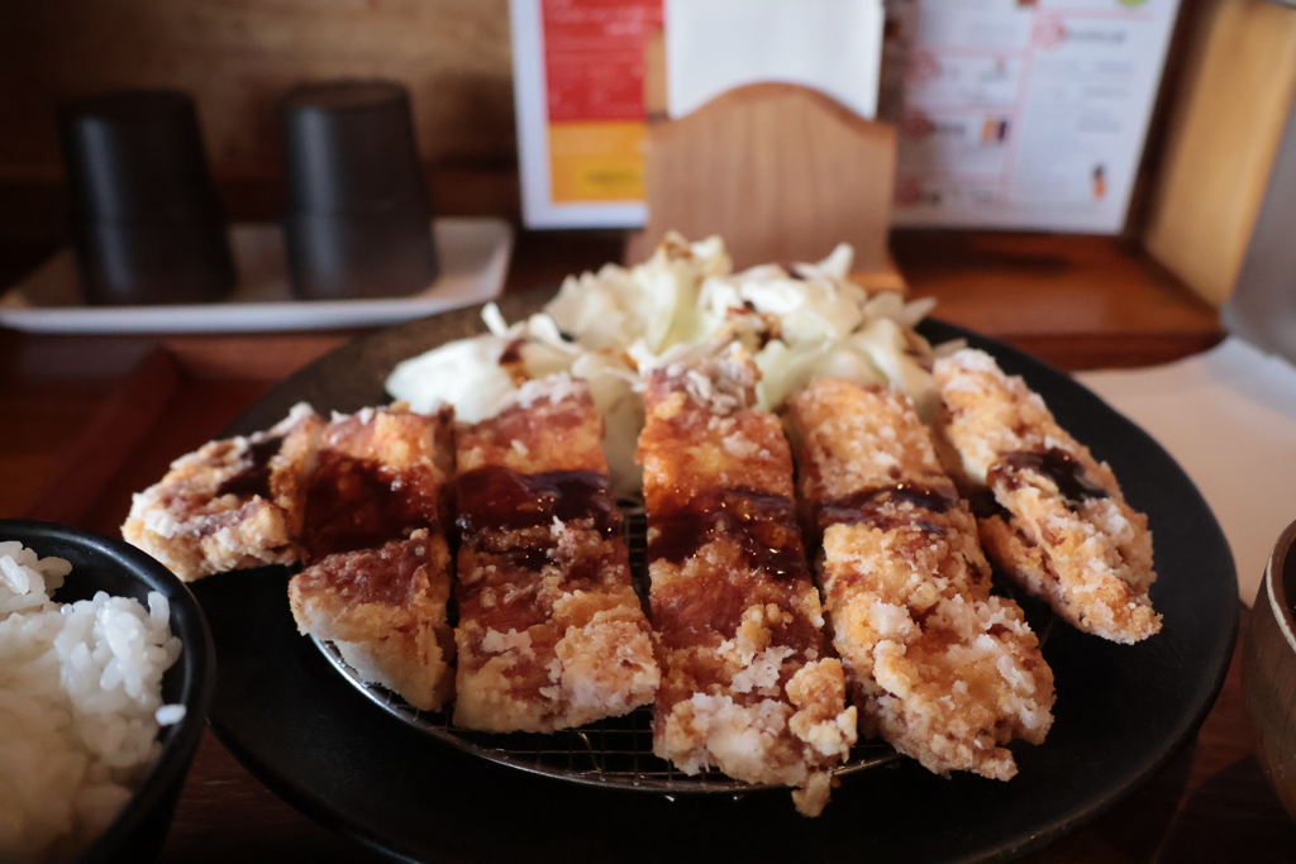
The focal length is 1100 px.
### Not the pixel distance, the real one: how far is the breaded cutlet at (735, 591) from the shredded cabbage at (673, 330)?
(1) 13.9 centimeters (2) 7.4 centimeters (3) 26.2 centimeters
(1)

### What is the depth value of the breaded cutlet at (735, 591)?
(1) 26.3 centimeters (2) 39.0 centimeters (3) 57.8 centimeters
(1)

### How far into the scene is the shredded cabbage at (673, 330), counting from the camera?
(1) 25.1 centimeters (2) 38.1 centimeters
(2)

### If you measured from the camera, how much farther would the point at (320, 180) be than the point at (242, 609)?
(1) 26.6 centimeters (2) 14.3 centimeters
(2)

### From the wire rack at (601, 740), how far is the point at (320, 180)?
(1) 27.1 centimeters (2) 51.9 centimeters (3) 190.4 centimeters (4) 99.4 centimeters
(1)

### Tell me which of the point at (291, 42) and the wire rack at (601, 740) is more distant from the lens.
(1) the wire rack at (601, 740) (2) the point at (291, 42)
(2)

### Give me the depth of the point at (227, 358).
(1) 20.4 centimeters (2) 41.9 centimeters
(2)

